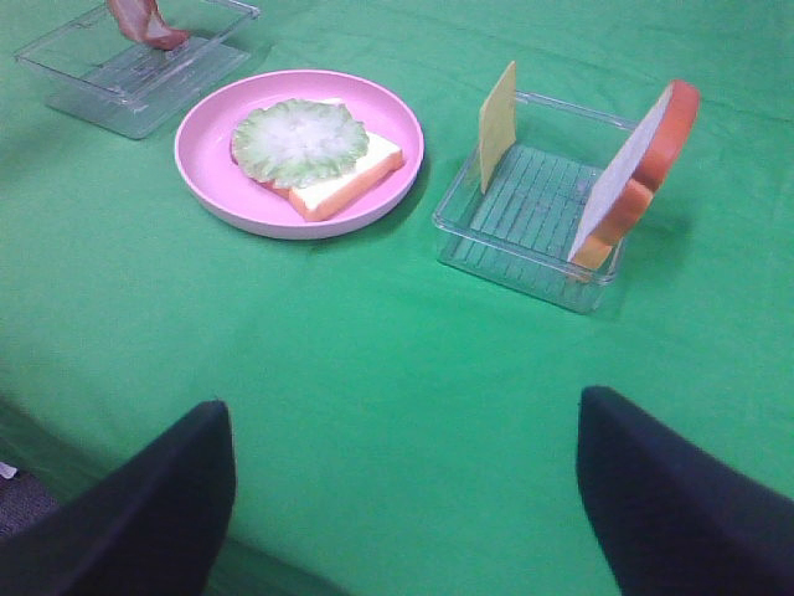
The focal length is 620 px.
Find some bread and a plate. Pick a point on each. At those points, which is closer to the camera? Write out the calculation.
Bread: pixel (622, 195), depth ≈ 40.6 cm
Plate: pixel (254, 210), depth ≈ 49.6 cm
Compare the depths: 40.6 < 49.6
Closer: bread
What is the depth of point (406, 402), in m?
0.396
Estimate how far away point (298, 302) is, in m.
0.445
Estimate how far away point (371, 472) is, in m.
0.366
